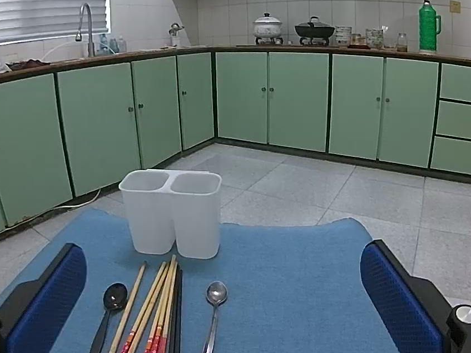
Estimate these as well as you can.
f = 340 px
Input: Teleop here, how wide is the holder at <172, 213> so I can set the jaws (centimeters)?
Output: Around 14.5 cm, I'd say.
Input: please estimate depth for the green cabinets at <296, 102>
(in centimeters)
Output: It's roughly 235.7 cm from the lens.
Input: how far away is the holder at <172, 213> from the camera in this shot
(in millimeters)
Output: It's about 499 mm away.
